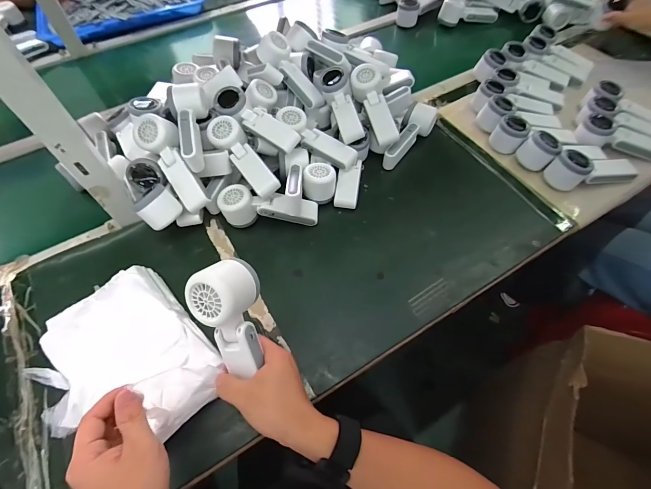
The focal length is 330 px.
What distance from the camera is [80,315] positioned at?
0.457 m

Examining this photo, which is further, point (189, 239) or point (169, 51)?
point (169, 51)

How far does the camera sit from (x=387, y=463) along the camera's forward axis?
1.097 feet

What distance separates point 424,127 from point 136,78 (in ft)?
2.992

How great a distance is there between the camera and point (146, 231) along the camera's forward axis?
0.567 metres

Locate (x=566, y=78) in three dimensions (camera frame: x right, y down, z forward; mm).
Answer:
(541, -373, 746)

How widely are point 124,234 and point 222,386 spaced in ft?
1.183

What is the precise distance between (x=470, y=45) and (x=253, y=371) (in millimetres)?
1089

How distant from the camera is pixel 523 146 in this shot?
633 millimetres

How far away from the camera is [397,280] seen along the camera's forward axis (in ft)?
1.744

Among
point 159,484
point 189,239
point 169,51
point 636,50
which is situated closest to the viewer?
point 159,484

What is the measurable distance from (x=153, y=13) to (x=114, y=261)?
2.717 ft

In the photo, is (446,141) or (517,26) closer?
(446,141)

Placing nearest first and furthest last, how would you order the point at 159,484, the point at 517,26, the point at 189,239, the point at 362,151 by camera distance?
the point at 159,484 → the point at 189,239 → the point at 362,151 → the point at 517,26

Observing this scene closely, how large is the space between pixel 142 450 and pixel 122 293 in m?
0.245

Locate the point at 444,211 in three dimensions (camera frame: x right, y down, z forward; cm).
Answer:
(22.0, -6.1, 61.2)

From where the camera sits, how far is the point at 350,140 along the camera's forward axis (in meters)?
0.597

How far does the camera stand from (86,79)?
95.3cm

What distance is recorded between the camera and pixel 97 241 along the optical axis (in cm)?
55.3

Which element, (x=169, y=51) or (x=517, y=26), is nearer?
(x=517, y=26)

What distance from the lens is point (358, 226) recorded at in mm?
582

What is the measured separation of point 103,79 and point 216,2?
428 millimetres

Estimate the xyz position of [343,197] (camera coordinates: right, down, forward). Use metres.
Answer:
(0.033, -0.083, 0.590)
